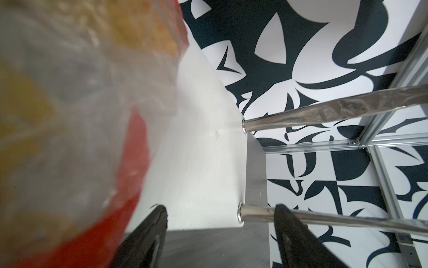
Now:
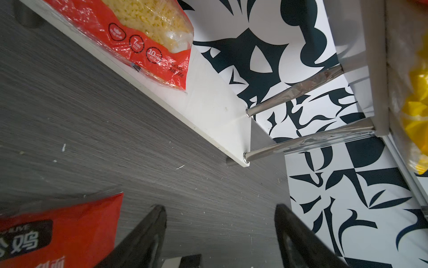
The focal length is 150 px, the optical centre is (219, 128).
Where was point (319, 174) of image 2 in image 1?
[299, 182]
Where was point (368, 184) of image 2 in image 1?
[348, 200]
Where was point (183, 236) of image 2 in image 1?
out of view
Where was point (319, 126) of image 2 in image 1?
[311, 132]
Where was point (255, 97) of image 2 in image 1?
[249, 93]
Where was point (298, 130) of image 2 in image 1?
[287, 133]
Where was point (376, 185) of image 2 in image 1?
[356, 202]
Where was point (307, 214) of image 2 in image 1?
hidden
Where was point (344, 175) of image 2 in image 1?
[325, 187]
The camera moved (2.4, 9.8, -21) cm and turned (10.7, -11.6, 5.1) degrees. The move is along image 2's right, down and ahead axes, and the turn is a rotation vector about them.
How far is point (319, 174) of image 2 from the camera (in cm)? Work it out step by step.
Same point in image 1: (299, 182)
Lens distortion: small
With the camera's turn undone = (299, 182) rotated by (-10.7, 11.6, -5.1) degrees = (362, 217)
Parallax in x = 362 - 319 = 43 px
Pixels from centre = 362 - 219 = 143 px
Depth = (focal length * move right - pixels from centre * move ahead) / parallax = (150 * 2.4 - 143 * (-21)) / 43 = (360 - (-3003)) / 43 = 3363 / 43 = 78.2 cm
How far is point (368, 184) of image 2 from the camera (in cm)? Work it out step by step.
Same point in image 1: (348, 200)
Lens distortion: small
With the camera's turn undone = (348, 200) rotated by (-10.7, 11.6, -5.1) degrees = (449, 246)
Parallax in x = 449 - 368 = 81 px
Pixels from centre = 449 - 219 = 230 px
Depth = (focal length * move right - pixels from centre * move ahead) / parallax = (150 * 2.4 - 230 * (-21)) / 81 = (360 - (-4830)) / 81 = 5190 / 81 = 64.1 cm
